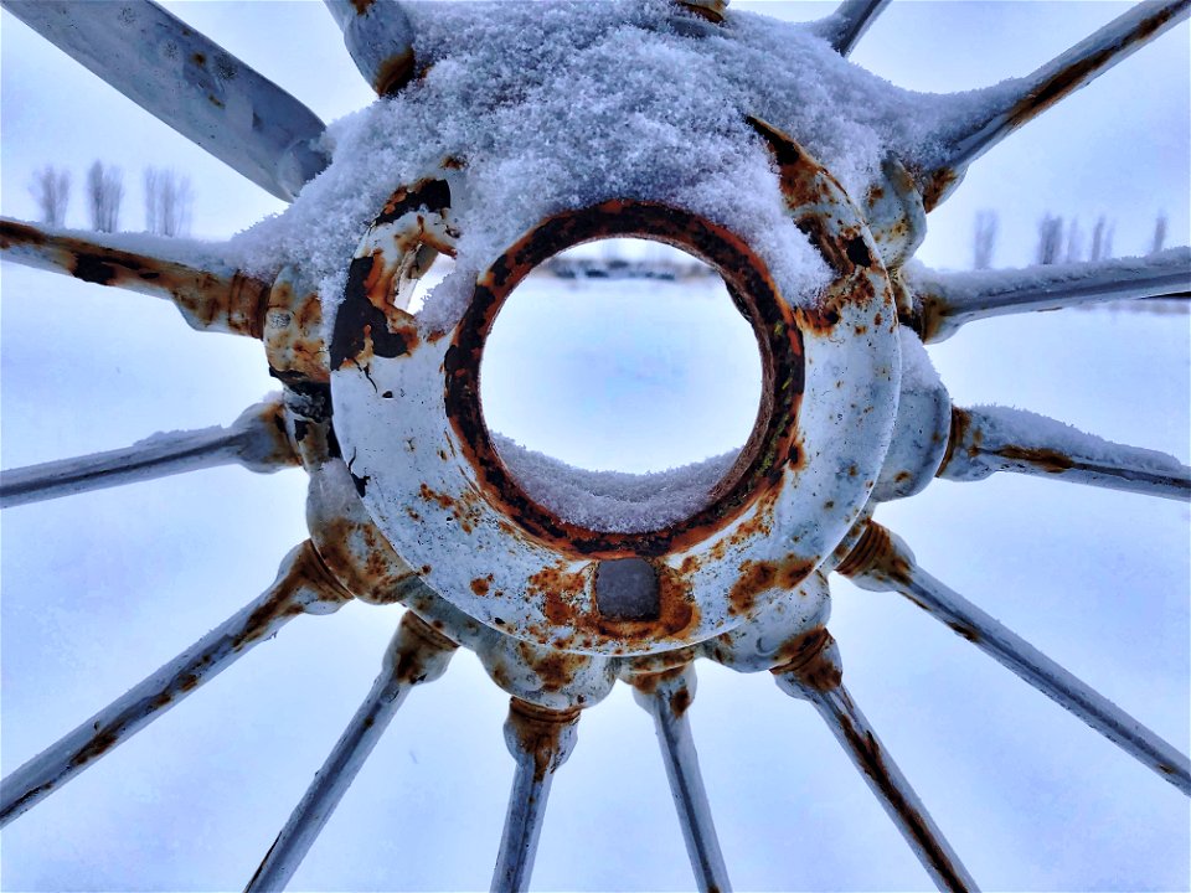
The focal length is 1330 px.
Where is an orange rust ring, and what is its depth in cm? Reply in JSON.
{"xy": [749, 300], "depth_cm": 37.0}
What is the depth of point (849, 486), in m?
0.404
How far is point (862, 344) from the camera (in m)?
0.395
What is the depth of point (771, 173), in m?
0.389
